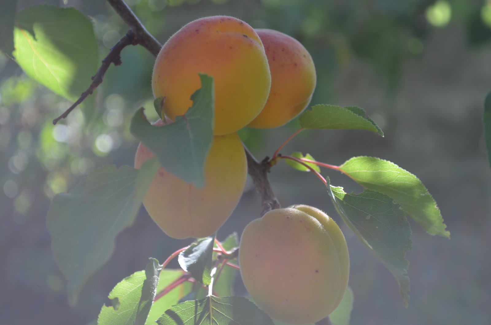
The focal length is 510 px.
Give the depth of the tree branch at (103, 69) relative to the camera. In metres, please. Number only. 0.231
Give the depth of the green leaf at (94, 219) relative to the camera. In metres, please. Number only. 0.182
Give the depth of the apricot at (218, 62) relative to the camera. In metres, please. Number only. 0.197
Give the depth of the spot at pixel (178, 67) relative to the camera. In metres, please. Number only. 0.198
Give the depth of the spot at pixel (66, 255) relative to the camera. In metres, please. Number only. 0.178
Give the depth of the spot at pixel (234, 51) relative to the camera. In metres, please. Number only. 0.199
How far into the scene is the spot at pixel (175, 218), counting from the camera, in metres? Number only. 0.221
